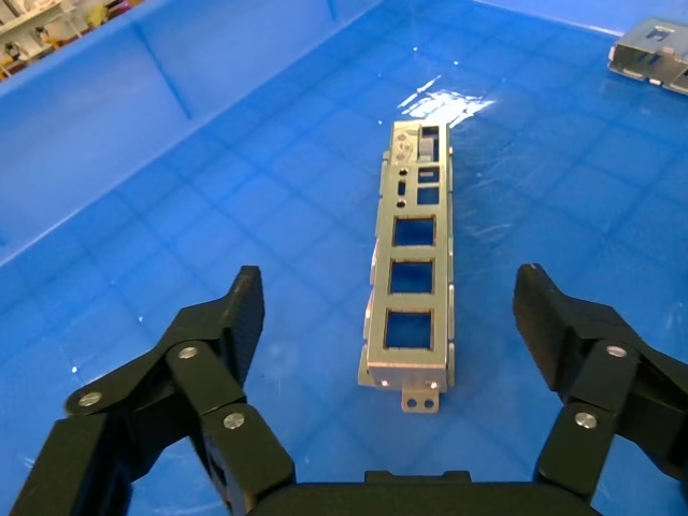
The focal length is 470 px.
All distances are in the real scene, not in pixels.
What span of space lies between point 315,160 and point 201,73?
90mm

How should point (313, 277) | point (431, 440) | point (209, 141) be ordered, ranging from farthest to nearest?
1. point (209, 141)
2. point (313, 277)
3. point (431, 440)

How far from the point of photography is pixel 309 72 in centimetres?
29.8

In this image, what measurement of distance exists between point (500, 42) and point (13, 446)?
316 mm

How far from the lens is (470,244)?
0.654 ft

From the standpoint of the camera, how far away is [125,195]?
264 millimetres

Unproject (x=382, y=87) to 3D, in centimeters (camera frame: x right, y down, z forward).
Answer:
(2.3, -10.0, 27.4)

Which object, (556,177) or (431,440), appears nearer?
(431,440)

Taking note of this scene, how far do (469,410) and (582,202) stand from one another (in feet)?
0.346

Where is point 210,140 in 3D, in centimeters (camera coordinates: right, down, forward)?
(-7.8, -6.9, 27.8)

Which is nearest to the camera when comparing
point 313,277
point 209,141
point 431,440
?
point 431,440

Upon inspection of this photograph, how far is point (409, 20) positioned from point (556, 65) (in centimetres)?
10.6

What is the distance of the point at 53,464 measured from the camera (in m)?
0.083

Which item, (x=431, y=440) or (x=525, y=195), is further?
(x=525, y=195)

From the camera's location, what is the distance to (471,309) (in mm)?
182

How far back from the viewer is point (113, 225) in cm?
25.2

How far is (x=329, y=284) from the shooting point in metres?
0.202

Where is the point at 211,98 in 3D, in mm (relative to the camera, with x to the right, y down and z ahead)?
(-79, -96, 284)

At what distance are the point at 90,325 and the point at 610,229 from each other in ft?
0.756

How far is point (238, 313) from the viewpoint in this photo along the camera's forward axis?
0.433 feet

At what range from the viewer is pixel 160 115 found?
0.269 meters
